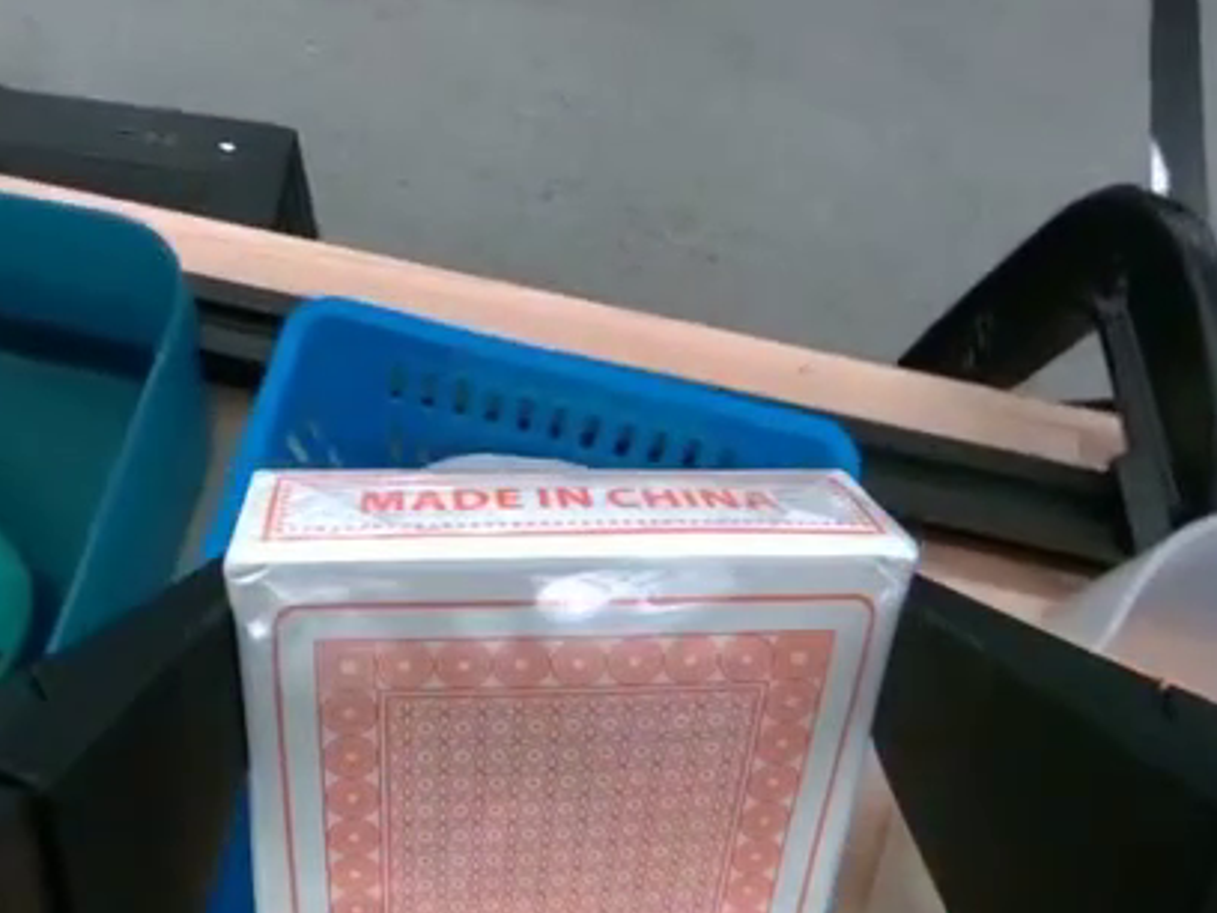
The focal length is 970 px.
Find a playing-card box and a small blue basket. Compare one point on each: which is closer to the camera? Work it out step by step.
Playing-card box: at (565, 651), depth ~ 9.2 cm
Small blue basket: at (398, 392), depth ~ 20.3 cm
Comparison: 9.2 < 20.3
Closer: playing-card box
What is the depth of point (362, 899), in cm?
10.0
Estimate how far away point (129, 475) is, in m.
0.17
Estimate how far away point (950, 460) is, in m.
0.22
